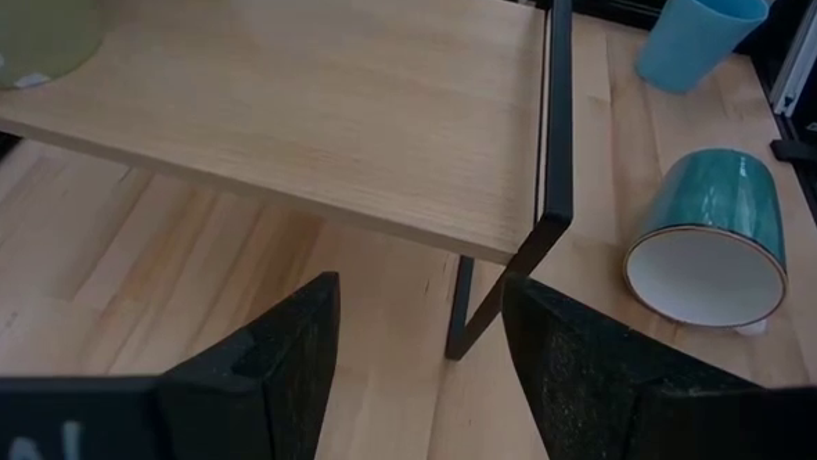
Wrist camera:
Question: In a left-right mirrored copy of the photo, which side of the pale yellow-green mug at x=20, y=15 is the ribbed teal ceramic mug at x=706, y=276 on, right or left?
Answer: left

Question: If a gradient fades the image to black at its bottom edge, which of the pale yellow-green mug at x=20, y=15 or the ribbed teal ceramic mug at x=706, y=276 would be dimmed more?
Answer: the ribbed teal ceramic mug

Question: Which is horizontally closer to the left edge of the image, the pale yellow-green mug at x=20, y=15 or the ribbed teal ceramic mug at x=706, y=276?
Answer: the pale yellow-green mug

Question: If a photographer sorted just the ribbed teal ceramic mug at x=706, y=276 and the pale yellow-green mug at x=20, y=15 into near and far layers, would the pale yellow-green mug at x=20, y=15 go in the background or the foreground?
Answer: the foreground

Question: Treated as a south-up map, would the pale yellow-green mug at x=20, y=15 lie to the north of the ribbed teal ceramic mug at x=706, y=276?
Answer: no

